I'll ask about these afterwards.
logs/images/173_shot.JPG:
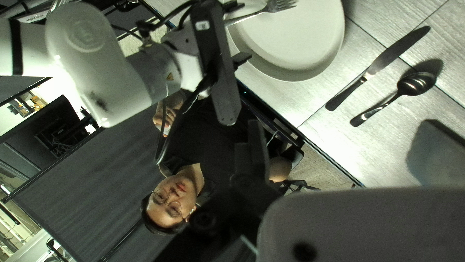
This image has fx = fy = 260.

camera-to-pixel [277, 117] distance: 69.7 centimetres.
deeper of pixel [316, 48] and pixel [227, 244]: Pixel [316, 48].
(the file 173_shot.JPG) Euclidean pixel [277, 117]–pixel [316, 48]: 24.2 centimetres.
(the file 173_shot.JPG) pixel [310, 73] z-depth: 52.1 centimetres.
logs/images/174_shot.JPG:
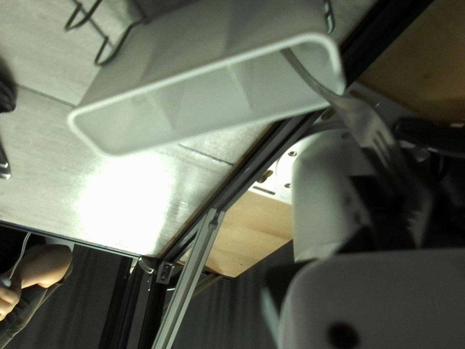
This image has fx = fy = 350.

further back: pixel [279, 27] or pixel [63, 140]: Pixel [63, 140].
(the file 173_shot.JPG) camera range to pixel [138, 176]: 113.4 centimetres.
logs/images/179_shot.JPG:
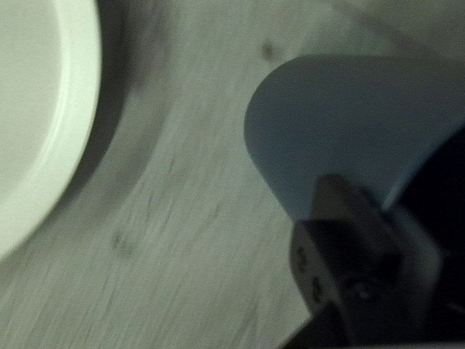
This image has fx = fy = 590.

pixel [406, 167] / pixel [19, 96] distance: 19.1 centimetres.
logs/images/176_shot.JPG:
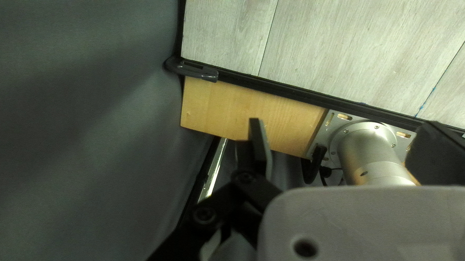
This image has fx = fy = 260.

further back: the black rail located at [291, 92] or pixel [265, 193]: The black rail located at [291, 92].
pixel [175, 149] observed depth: 56.8 centimetres.
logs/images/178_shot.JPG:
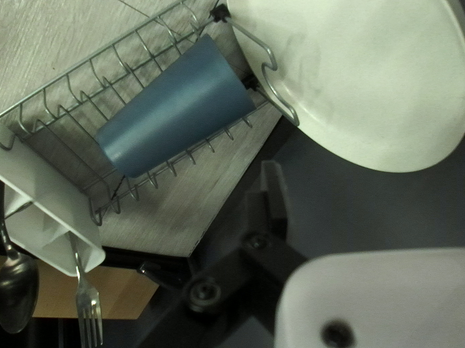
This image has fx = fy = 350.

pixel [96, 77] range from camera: 36.0 centimetres.
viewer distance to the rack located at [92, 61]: 35.4 centimetres.
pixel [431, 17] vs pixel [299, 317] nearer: Pixel [299, 317].
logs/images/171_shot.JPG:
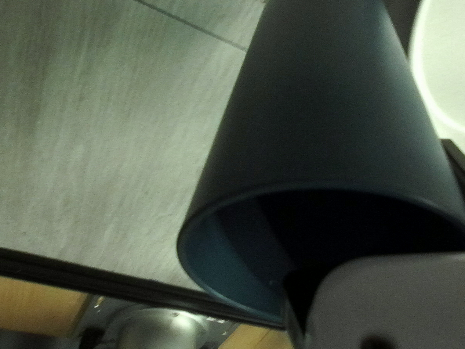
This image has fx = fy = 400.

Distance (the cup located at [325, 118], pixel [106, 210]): 34.1 centimetres.
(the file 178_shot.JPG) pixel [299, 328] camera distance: 7.0 centimetres.
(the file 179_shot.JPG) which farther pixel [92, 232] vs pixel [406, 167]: Pixel [92, 232].
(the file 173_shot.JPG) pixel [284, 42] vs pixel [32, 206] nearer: Pixel [284, 42].
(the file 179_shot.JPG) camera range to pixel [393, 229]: 14.5 centimetres.
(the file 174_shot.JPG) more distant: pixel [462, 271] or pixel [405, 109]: Pixel [405, 109].
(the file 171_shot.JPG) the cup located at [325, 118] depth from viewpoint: 9.3 centimetres.
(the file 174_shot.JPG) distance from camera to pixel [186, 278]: 44.7 centimetres.
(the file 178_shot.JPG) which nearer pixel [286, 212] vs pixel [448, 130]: Pixel [286, 212].
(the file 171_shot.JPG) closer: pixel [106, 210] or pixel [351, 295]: Pixel [351, 295].
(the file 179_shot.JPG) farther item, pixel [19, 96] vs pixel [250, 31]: Pixel [250, 31].
